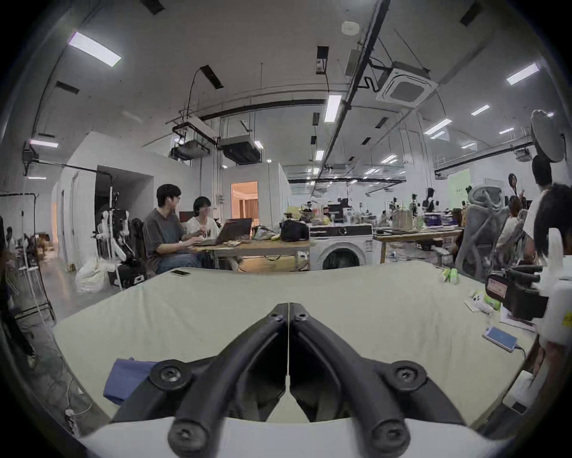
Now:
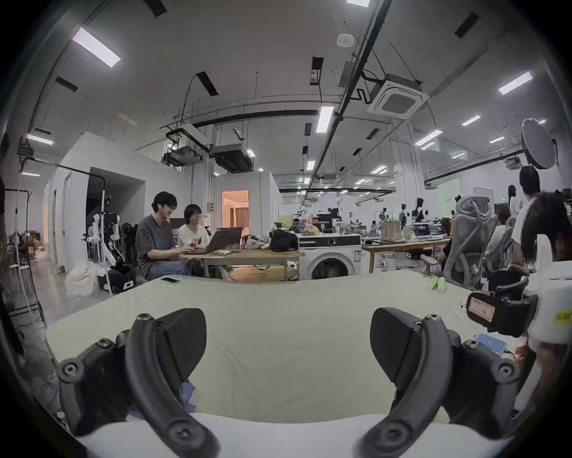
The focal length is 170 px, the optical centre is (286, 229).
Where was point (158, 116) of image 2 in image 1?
[163, 112]
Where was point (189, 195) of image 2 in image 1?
[198, 188]
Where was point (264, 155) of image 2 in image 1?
[273, 146]
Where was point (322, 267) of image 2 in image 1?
[333, 258]
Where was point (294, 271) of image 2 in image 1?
[305, 262]
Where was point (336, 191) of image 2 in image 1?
[345, 181]
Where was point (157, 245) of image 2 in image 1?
[166, 239]
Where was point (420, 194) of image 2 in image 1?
[431, 184]
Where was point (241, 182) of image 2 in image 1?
[249, 174]
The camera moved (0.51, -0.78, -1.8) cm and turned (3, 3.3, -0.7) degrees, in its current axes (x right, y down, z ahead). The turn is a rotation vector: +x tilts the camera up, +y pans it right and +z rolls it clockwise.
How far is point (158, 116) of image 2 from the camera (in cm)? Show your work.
Match in image 1: (163, 112)
Lens distortion: too large to triangulate
Depth by eye ≈ 430.5 cm
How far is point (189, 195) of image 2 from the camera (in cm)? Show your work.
Match in image 1: (198, 188)
Lens distortion: too large to triangulate
Depth by eye ≈ 566.6 cm
